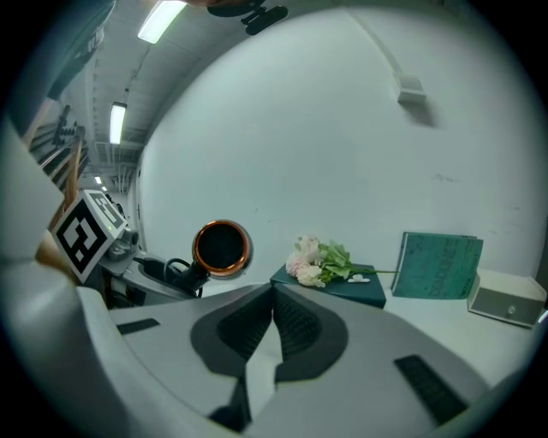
Query: Which is the far one, the surface at (306, 301) or the surface at (366, 133)?
Result: The surface at (366, 133)
Query: Give the 3D distance separating the surface at (196, 209) and the surface at (386, 183).
Result: 81.7 cm
Query: Calculate the distance from the surface at (342, 303) to the surface at (366, 133).
Result: 40.9 cm
Query: Find the depth of the surface at (253, 337).
Result: 7.5 cm
Query: Which object lies further away from the lens, the surface at (386, 183) or the surface at (236, 264)?
Result: The surface at (386, 183)
Query: What's the z-distance of the surface at (196, 209) from the camera?
Result: 64.9 cm
Query: Check whether the distance from the camera to the surface at (342, 303) exceeds 3.4 cm. (Y/N)
Result: Y
